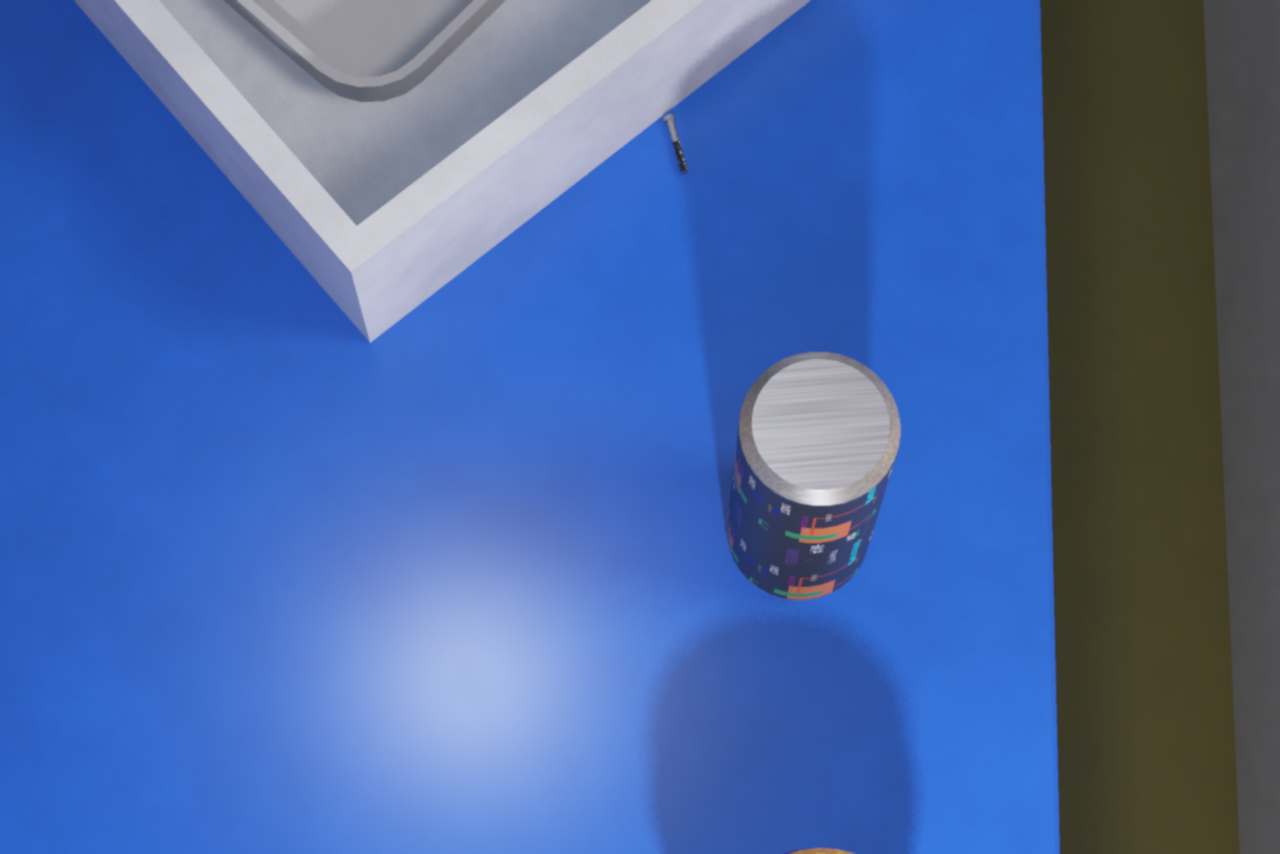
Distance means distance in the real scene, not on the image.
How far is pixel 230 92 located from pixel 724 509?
0.24m

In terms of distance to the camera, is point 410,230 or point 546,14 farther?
point 546,14

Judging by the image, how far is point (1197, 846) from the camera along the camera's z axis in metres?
1.79

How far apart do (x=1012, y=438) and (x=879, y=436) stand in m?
0.15

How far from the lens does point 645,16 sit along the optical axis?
39.90 inches

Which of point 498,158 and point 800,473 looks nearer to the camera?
point 800,473

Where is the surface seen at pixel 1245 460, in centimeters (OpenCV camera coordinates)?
(39.5, 2.2, 180.4)

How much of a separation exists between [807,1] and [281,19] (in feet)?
0.68

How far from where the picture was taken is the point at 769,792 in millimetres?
1002

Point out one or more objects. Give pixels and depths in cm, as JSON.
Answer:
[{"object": "can", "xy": [810, 473], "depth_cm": 89.8}]

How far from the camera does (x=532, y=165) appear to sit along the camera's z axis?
1026 mm

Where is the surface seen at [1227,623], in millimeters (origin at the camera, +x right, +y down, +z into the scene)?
(391, 131, 1841)

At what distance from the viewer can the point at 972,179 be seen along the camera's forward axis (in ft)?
3.53

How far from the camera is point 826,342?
41.51 inches

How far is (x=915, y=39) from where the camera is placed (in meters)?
1.09

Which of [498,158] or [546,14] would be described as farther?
[546,14]

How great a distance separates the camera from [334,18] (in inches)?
42.87

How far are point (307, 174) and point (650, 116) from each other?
0.493 ft
